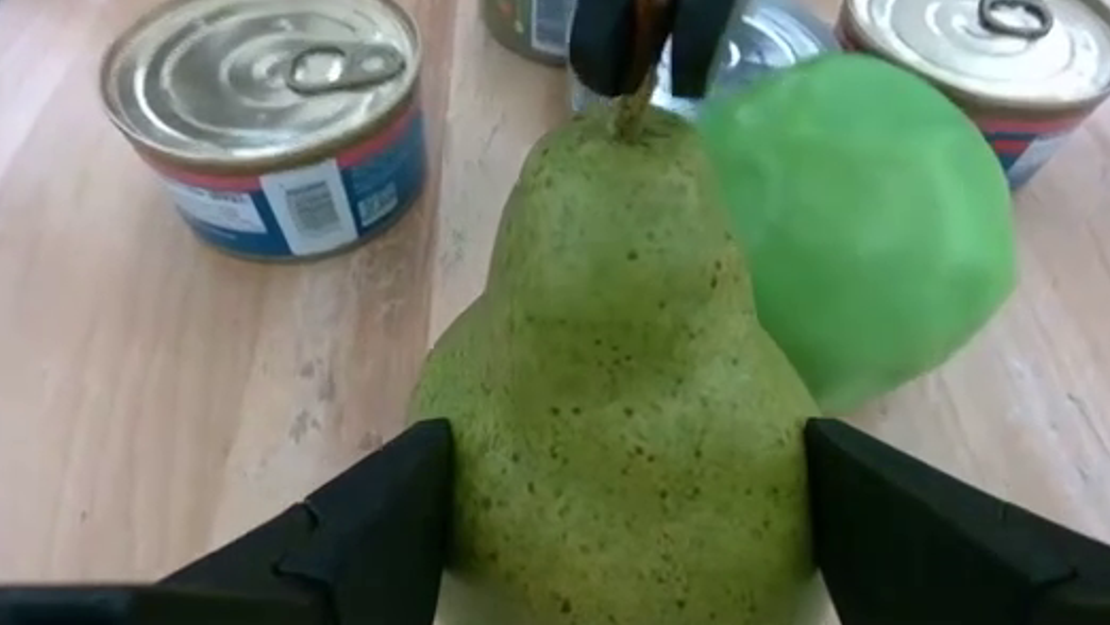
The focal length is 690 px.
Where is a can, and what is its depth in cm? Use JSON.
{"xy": [262, 75], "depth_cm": 18.9}
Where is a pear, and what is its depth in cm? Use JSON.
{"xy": [630, 596], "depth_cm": 8.9}
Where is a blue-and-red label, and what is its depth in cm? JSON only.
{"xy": [294, 213], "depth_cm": 18.5}
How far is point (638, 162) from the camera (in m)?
0.083
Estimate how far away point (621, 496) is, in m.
0.089
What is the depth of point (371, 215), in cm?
20.0
